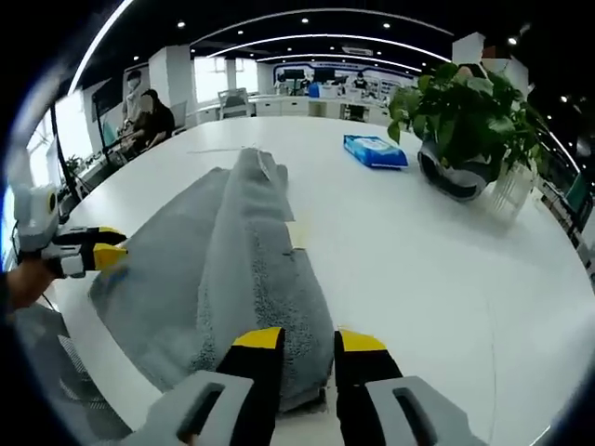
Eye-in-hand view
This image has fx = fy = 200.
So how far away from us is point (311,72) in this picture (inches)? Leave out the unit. 146.1
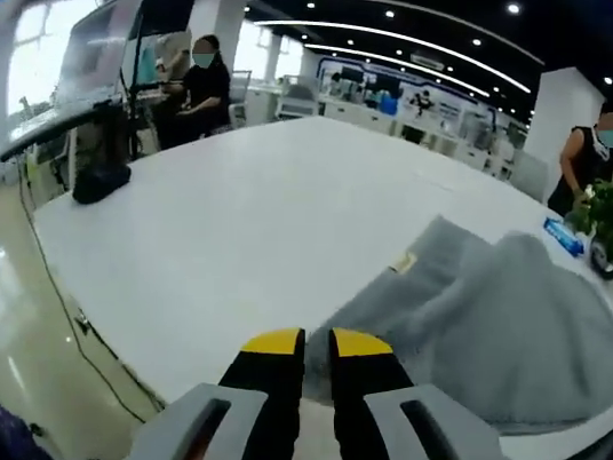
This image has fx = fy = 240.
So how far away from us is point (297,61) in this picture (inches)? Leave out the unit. 198.4
